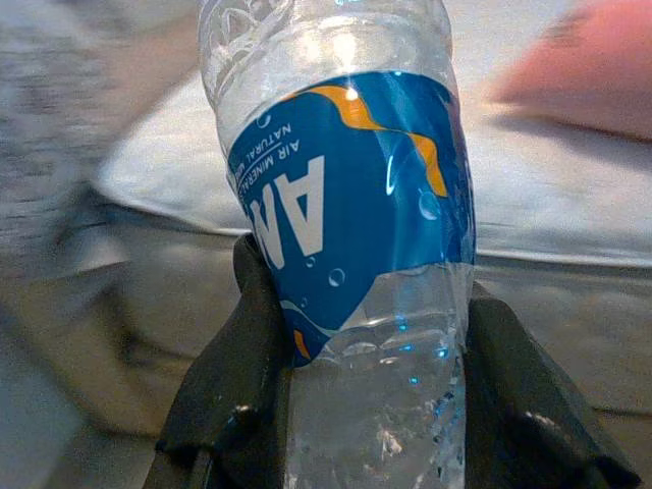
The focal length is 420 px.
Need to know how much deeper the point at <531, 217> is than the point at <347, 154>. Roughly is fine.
33 cm

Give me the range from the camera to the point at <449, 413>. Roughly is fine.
7 cm

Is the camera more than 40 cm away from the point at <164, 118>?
yes

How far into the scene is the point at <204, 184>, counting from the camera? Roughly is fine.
44 cm

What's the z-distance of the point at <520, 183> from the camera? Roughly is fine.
41 cm

